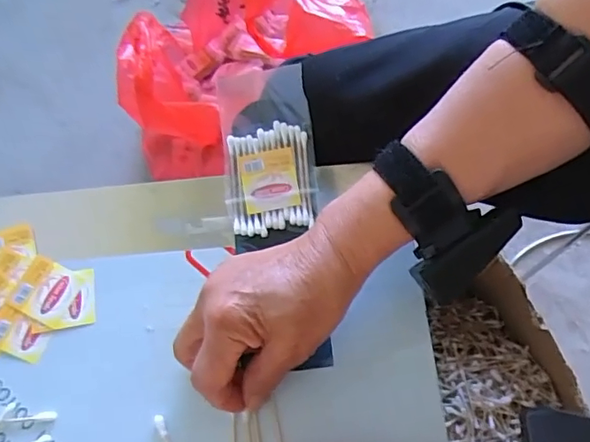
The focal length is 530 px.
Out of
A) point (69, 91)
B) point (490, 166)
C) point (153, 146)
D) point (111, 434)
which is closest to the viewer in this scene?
point (490, 166)

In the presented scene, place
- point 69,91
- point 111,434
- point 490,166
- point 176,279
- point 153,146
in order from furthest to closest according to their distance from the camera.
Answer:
point 69,91, point 153,146, point 176,279, point 111,434, point 490,166

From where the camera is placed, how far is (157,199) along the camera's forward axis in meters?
0.39

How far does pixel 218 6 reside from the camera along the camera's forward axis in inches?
33.22

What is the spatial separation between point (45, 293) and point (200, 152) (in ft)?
1.59

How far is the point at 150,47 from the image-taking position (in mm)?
620

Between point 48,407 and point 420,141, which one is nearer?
point 420,141

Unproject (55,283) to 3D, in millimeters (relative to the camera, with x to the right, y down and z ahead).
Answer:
(-168, 44, 373)

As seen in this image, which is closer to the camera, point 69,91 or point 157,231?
point 157,231

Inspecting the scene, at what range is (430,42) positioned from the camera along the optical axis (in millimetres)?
378

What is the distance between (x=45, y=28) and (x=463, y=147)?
3.472ft

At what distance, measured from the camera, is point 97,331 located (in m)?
0.36

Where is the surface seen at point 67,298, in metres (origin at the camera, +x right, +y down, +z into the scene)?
(-0.157, 0.054, 0.369)

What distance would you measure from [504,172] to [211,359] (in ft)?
0.62

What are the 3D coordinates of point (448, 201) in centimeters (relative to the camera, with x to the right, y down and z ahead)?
(8.6, -1.1, 29.3)

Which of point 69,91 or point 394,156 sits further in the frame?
point 69,91

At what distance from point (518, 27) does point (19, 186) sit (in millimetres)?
908

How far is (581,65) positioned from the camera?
0.26 metres

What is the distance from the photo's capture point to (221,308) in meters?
0.28

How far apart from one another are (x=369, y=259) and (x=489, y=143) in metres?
0.09

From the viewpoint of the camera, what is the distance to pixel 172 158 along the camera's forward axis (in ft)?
2.77

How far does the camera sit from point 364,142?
390mm

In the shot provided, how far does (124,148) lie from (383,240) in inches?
30.41
